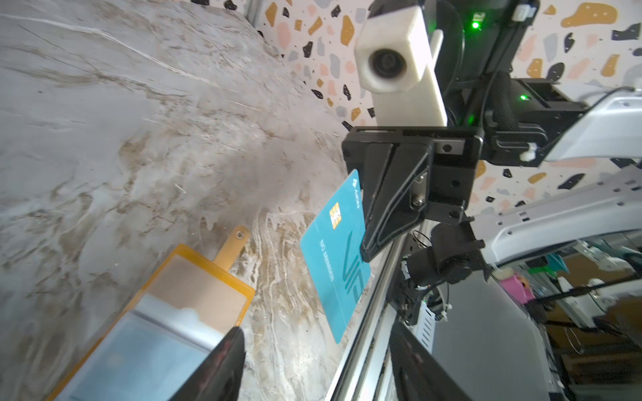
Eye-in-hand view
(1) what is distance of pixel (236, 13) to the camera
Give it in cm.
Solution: About 63.8 centimeters.
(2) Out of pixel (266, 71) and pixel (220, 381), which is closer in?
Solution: Pixel (220, 381).
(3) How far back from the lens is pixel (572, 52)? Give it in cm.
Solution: About 45.2 centimeters.
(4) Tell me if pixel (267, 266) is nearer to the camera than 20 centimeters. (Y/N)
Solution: N.
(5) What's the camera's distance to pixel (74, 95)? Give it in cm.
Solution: About 28.8 centimeters.
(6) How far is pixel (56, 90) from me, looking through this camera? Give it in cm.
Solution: About 28.0 centimeters.
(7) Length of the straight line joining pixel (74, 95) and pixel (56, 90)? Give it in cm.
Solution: About 1.6 centimeters.
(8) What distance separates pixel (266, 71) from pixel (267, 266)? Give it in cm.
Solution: About 48.0 centimeters.
